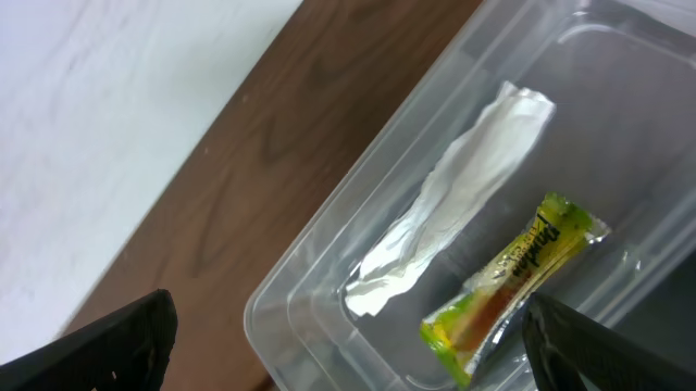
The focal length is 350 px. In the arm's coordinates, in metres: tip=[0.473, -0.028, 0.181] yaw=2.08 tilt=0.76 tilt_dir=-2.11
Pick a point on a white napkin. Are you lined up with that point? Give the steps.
White napkin: at (484, 155)
Spot straight below the gripper: (453, 290)
Error right in the picture ≈ 0.030 m
Error up in the picture ≈ 0.092 m
Picture right, in the arm's axes = (cos(yaw), sin(yaw)) = (cos(2.08), sin(2.08)) = (-0.487, 0.873)
Picture up, in the arm's axes = (-sin(yaw), cos(yaw)) = (-0.873, -0.487)
Move = error right * picture right + error up * picture up = 0.030 * (-0.487, 0.873) + 0.092 * (-0.873, -0.487) = (-0.095, -0.019) m
New position = tip + move = (0.473, -0.028) + (-0.095, -0.019) = (0.378, -0.047) m
Length of the move = sqrt((-0.095)^2 + (-0.019)^2) = 0.097 m
Lined up (within 0.02 m)? 0.097 >= 0.02, so no
